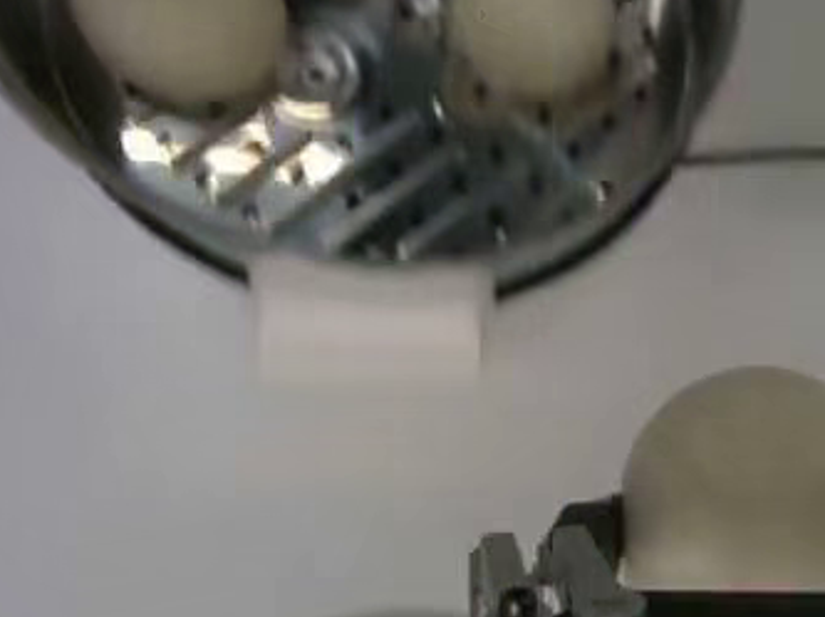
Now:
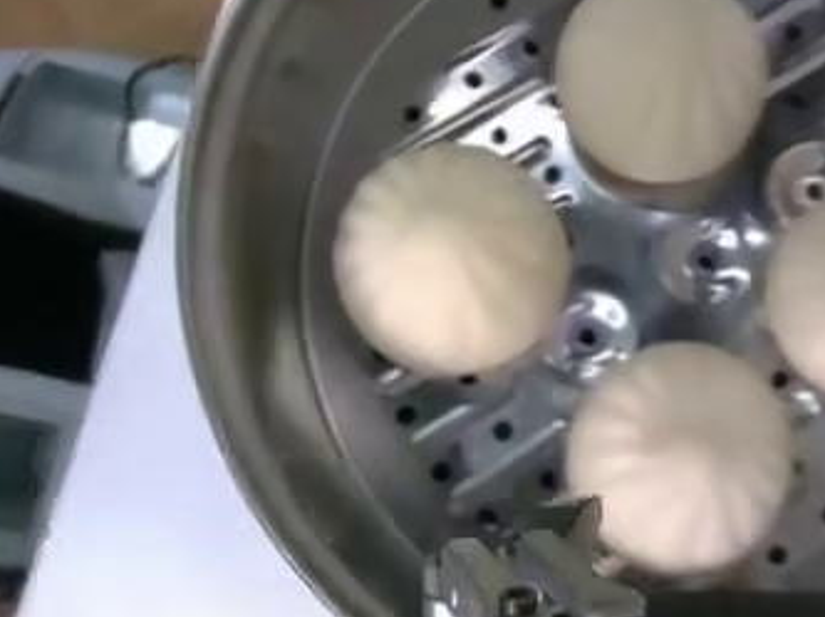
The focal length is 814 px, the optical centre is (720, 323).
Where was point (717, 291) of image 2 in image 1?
[415, 33]
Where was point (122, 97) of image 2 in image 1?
out of view
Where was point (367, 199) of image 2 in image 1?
out of view
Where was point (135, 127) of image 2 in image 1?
out of view
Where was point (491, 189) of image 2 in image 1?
out of view
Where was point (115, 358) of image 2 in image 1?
out of view
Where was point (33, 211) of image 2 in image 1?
out of view
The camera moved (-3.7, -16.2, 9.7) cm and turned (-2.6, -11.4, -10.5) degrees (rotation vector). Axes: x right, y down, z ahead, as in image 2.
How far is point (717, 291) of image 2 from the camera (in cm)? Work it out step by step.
In image 1: (415, 33)
Lens distortion: small
With the camera's turn undone = (415, 33) rotated by (2.6, 11.4, 10.5) degrees = (643, -30)
Shift in y = -30 − 291 = -321 px
Pixels from centre = -30 − 323 = -353 px
Depth = (focal length × move down − pixels from centre × move ahead) / shift = (814 × (-16.2) − (-353) × 9.7) / (-321) = (-13186.8 − (-3424.1)) / (-321) = -9762.7 / (-321) = 30.4 cm
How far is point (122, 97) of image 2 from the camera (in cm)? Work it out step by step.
In image 1: out of view, so can't triangulate
Estimated depth ≈ 95.4 cm
